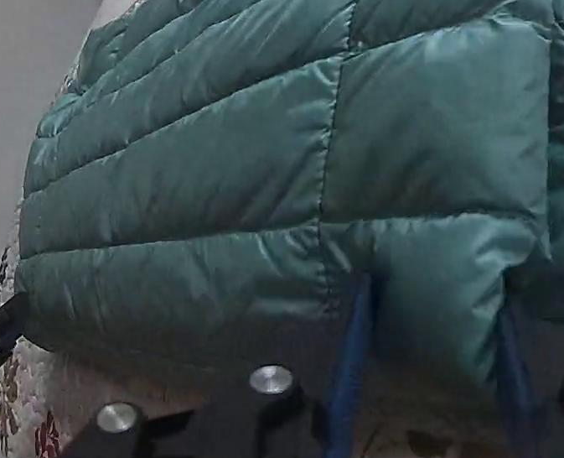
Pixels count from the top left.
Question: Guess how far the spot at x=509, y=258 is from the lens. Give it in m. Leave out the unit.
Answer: 0.104

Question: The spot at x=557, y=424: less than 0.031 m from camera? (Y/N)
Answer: N

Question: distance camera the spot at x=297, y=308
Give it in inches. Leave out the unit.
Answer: 5.6

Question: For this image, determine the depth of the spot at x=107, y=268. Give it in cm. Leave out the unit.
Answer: 23.7

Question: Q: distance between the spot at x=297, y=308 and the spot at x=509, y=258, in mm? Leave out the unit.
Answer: 61

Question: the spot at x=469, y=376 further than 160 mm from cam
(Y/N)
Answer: N

